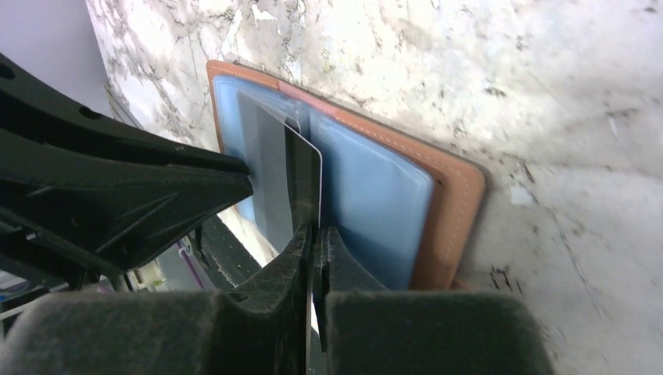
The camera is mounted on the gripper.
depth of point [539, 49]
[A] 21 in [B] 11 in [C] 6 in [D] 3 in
[D]
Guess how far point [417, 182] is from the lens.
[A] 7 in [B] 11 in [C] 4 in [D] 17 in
[C]
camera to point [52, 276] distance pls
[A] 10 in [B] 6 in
[B]
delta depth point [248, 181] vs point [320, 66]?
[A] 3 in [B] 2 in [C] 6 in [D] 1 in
[B]
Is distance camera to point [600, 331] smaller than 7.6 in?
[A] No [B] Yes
[B]
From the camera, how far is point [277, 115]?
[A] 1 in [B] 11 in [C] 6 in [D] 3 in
[C]
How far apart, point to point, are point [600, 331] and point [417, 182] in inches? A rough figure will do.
2 in
